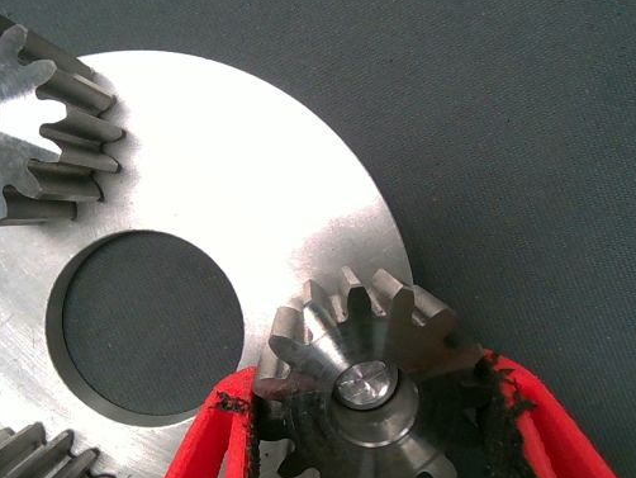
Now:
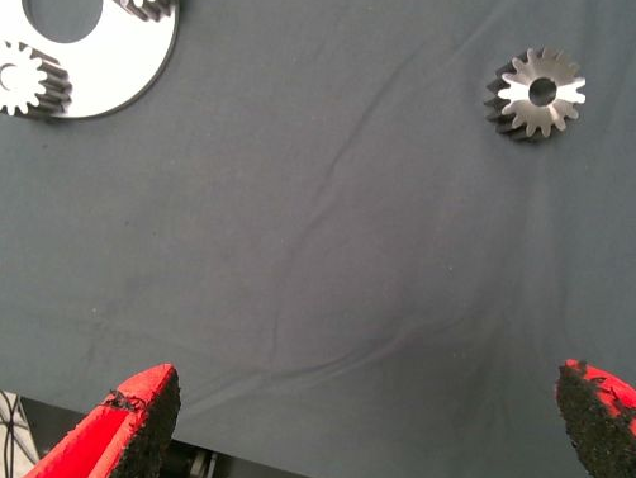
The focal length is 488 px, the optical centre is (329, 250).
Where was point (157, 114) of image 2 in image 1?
out of view
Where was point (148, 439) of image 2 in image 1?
on the gripper
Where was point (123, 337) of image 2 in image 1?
out of view
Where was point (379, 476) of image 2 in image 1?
out of view
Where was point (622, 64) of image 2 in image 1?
out of view
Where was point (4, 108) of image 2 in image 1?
out of view
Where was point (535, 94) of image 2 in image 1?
out of view
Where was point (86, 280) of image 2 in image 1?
out of view
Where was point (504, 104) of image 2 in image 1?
out of view
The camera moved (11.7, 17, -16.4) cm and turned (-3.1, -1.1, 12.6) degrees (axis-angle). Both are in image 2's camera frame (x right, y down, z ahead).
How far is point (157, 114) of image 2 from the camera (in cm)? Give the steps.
Match in image 1: out of view, so can't triangulate
Depth by eye ≈ 29.9 cm
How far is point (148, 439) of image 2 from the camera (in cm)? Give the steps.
Match in image 1: it moves with the camera, so can't triangulate
Depth by eye ≈ 8.1 cm
